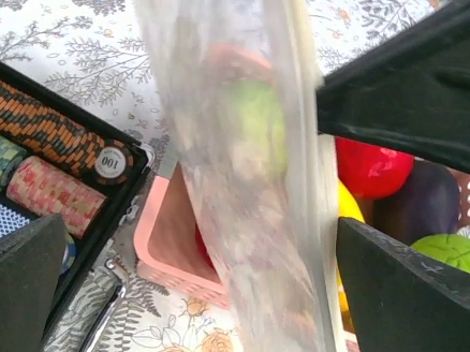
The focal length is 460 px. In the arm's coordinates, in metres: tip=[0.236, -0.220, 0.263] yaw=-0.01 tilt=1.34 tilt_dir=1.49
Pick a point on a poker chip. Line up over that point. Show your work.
Poker chip: at (43, 189)
Spot straight below the gripper: (111, 327)
Error right in the picture ≈ -0.064 m
Error up in the picture ≈ 0.091 m
Picture right, in the arm's axes = (cos(yaw), sin(yaw)) = (cos(-0.01), sin(-0.01)) = (1.000, -0.010)
Picture up, in the arm's axes = (-sin(yaw), cos(yaw)) = (0.010, 1.000)
Move = error right × picture right + error up × picture up = -0.064 × (1.000, -0.010) + 0.091 × (0.010, 1.000) = (-0.063, 0.092) m
New position = tip + move = (0.236, -0.220) + (-0.063, 0.092) = (0.173, -0.128) m
Distance to move = √((-0.063)² + 0.092²) = 0.112 m
Lined up before the move (within 0.02 m)? 0.112 ≥ 0.02, so no
